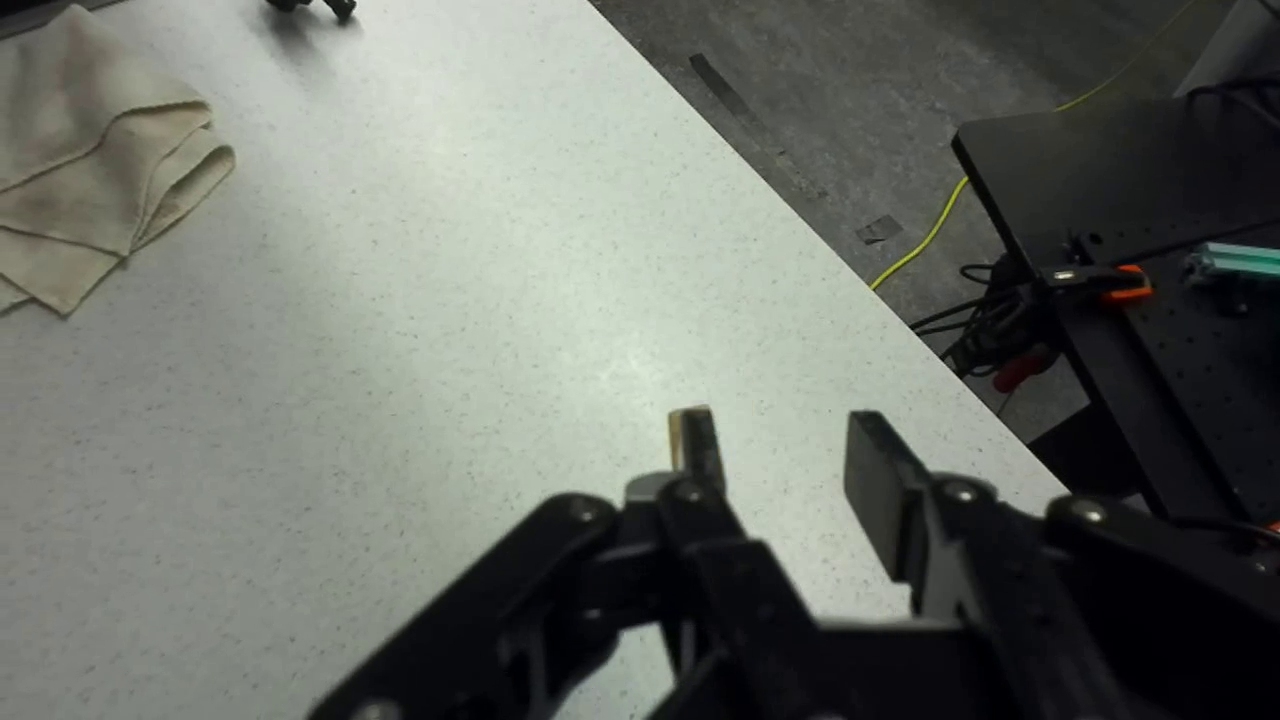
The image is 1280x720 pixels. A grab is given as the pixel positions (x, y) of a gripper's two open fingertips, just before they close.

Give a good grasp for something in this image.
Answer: [[1062, 261], [1075, 328]]

